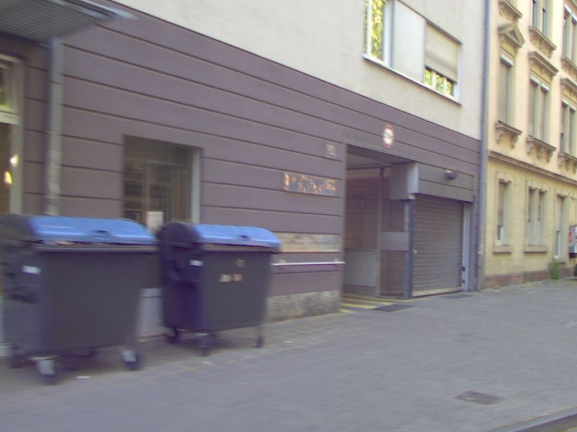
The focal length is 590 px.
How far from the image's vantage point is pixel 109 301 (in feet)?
18.0

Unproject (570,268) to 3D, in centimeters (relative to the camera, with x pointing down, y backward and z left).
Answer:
(194, -2217, -1065)

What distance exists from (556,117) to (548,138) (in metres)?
0.95

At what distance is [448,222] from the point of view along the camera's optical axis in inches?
613

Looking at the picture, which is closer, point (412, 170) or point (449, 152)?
point (412, 170)

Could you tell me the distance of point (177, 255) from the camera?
6.67 metres

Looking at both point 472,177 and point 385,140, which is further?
point 472,177

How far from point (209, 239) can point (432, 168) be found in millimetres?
7880

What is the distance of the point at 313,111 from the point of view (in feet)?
32.1

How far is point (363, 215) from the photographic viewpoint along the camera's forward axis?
1732 centimetres

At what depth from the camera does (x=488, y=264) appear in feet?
52.3

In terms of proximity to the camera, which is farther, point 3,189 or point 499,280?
point 499,280

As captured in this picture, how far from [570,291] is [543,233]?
17.5ft

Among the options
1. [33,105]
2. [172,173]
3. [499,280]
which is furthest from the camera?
[499,280]

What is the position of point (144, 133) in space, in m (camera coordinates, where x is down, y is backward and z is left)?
(-0.96, -7.12, 1.74)

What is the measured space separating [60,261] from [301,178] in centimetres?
501

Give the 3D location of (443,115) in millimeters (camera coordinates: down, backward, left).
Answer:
(-2205, -13581, -3545)

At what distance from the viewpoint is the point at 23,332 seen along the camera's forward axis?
17.3 ft

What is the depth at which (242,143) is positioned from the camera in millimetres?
8451

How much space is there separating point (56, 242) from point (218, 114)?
3.64 metres

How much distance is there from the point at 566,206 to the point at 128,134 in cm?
1980

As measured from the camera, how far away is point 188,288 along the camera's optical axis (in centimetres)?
658

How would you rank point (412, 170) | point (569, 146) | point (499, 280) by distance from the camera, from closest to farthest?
point (412, 170) → point (499, 280) → point (569, 146)
